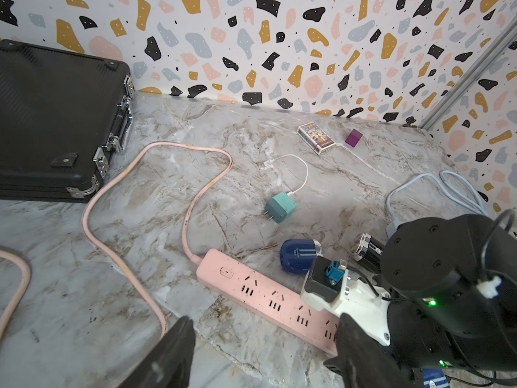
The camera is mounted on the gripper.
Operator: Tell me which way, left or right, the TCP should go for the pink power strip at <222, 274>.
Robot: left
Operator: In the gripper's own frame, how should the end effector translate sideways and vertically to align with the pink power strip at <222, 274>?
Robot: 5.8 cm to the left and 12.9 cm down
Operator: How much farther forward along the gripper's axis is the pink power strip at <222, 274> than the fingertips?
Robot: approx. 16.1 cm
